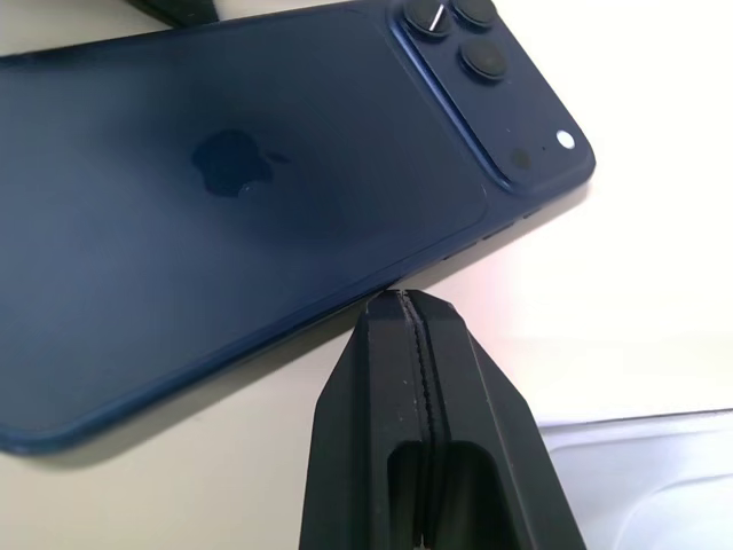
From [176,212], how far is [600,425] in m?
0.105

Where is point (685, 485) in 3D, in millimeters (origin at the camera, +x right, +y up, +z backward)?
(78, -50, -107)

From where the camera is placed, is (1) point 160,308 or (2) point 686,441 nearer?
(1) point 160,308

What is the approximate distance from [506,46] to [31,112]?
0.122 metres

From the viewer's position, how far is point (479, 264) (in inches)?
4.52

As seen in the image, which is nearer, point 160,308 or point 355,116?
point 160,308

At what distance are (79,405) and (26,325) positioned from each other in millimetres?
16

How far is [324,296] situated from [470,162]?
0.053 meters

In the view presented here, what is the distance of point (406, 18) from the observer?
121 millimetres

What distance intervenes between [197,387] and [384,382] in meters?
0.036

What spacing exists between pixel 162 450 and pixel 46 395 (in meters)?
0.021

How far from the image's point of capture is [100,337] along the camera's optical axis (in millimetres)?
75

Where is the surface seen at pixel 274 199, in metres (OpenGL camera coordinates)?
(-0.018, 0.015, -0.092)

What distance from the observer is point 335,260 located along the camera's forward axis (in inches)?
3.59

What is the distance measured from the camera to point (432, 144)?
11.1 centimetres

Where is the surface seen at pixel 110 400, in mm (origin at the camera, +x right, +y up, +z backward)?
(-41, -21, -73)

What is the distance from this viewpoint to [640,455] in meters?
0.106

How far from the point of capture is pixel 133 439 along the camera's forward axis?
78mm

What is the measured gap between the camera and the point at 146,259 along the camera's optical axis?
0.082 meters

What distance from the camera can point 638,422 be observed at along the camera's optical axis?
4.30 inches
